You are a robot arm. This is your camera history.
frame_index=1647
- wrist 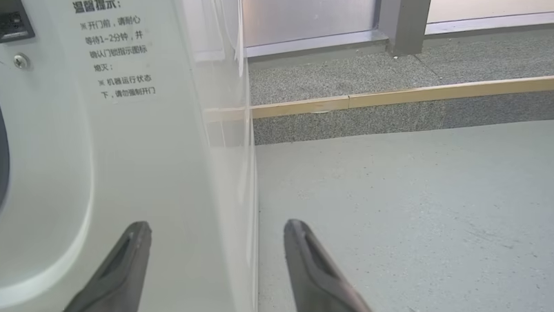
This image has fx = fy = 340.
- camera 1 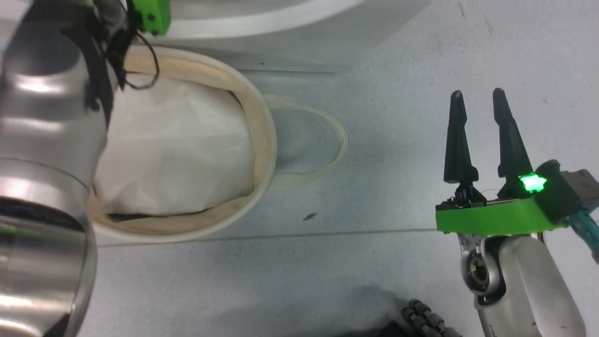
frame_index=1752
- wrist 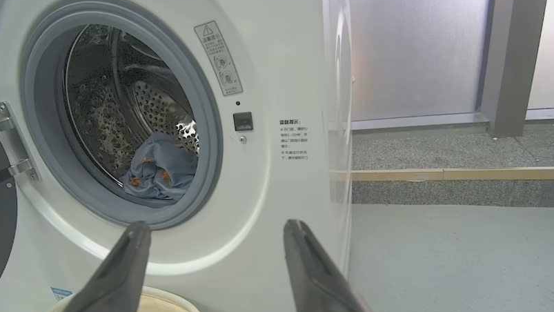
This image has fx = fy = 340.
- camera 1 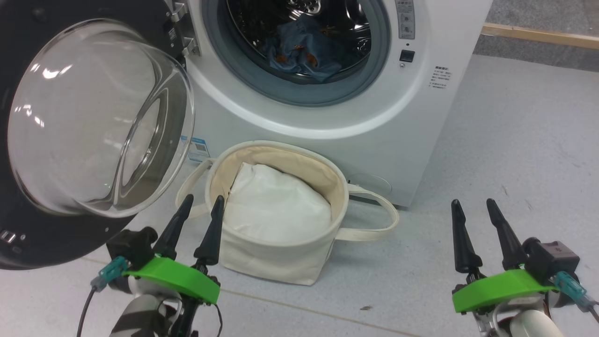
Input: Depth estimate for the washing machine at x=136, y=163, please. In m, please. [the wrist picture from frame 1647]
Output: 0.200 meters
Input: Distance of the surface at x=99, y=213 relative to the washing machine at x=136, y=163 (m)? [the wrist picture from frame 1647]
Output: 0.057 meters
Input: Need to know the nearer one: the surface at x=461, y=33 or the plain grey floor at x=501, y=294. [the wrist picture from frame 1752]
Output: the plain grey floor at x=501, y=294
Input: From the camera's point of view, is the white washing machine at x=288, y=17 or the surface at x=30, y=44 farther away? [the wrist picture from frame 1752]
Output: the surface at x=30, y=44
